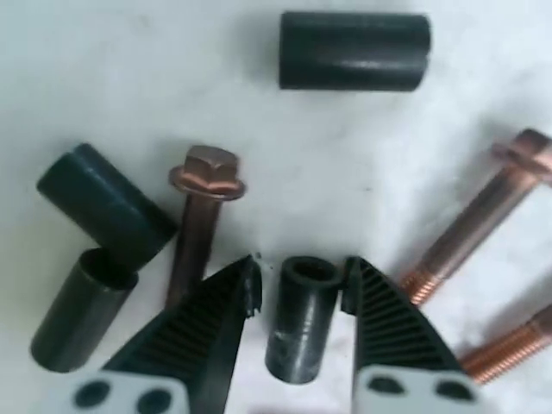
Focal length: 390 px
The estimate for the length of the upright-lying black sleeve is 0.04 m.
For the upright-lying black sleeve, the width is 0.02 m.
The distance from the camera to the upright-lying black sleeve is 0.12 m.
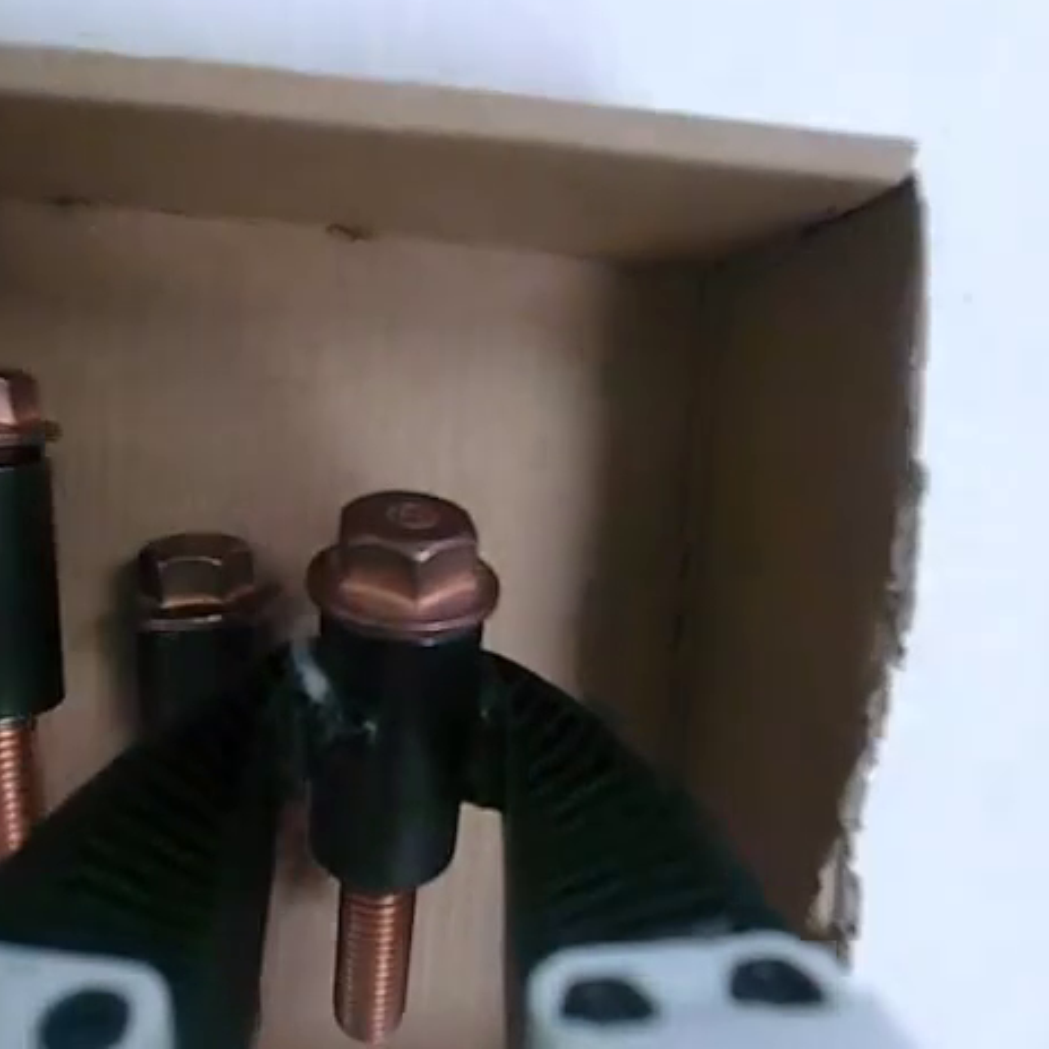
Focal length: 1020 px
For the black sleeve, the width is 0.02 m.
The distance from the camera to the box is 0.12 m.
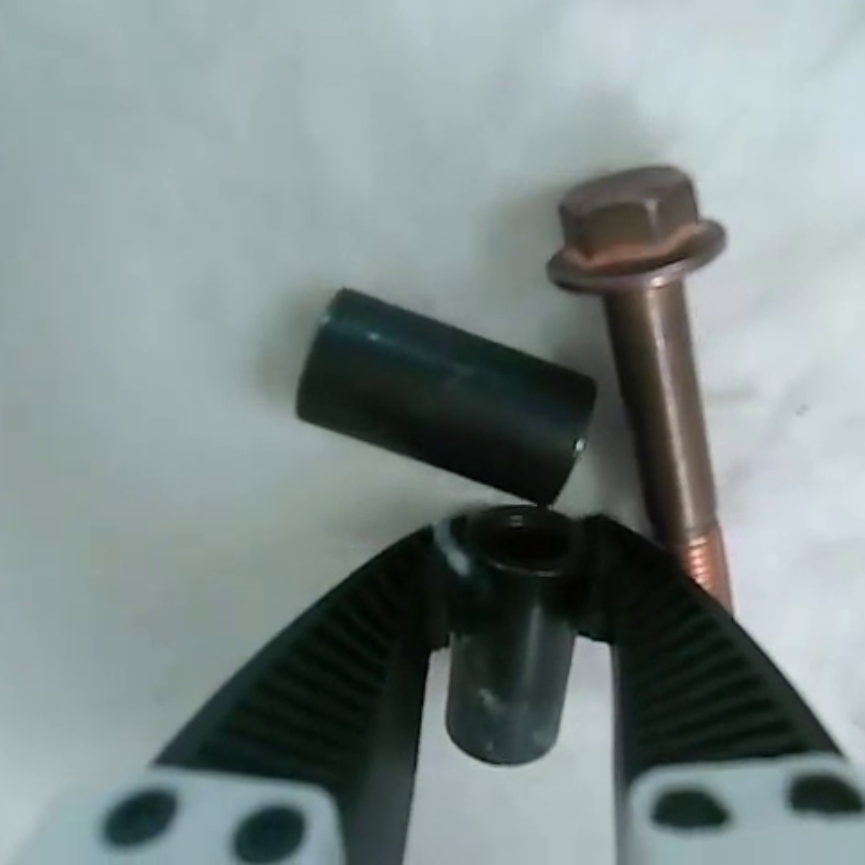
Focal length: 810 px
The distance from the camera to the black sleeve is 0.12 m.
